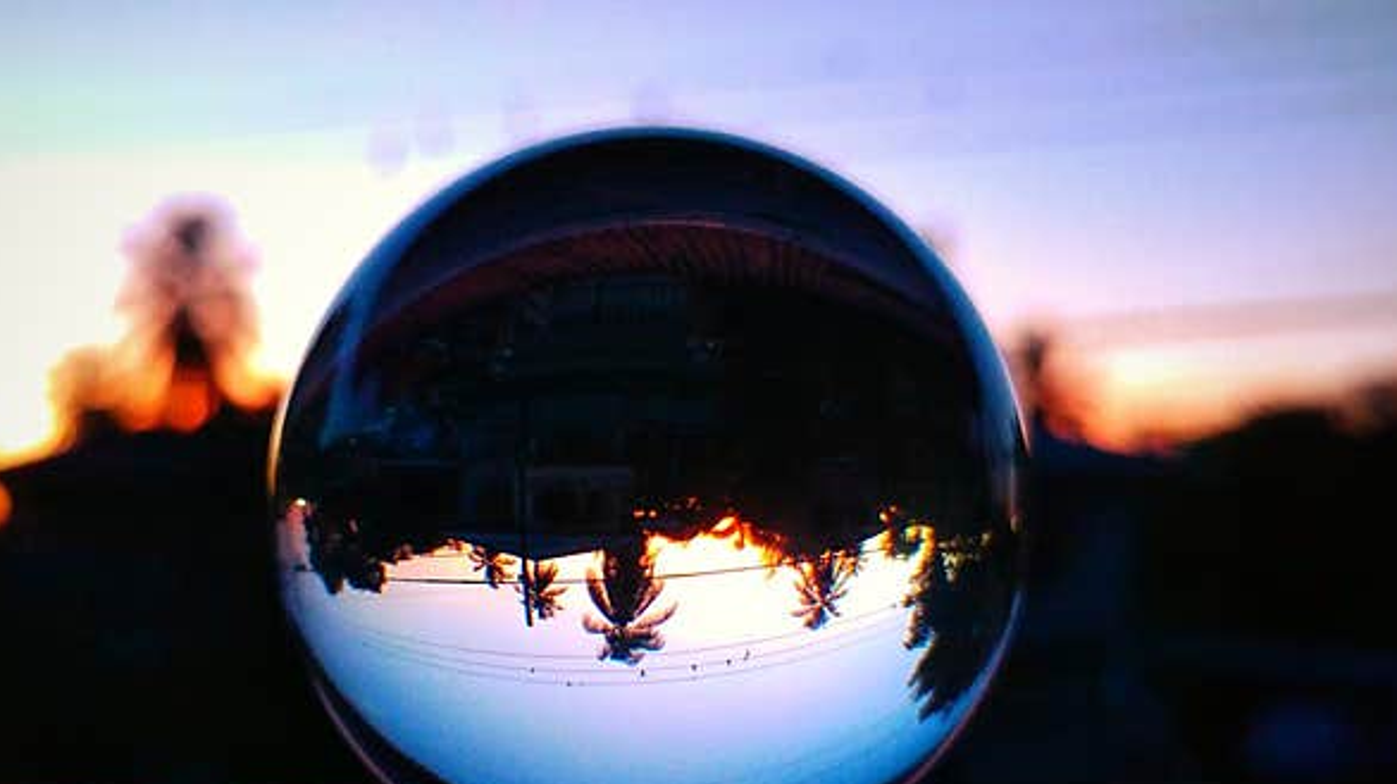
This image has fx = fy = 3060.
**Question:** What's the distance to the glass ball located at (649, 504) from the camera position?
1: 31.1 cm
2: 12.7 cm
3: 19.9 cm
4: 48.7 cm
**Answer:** 1

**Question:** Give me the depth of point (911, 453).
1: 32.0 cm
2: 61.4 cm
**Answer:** 1

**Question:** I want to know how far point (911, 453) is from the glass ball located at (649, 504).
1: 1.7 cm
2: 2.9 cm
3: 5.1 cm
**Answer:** 2

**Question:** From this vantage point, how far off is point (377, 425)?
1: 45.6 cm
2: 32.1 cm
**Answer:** 2

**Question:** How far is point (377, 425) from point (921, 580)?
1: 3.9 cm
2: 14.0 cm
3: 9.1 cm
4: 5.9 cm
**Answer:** 4

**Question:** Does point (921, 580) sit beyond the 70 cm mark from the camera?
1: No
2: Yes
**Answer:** 1

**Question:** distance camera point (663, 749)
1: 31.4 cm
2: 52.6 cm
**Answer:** 1

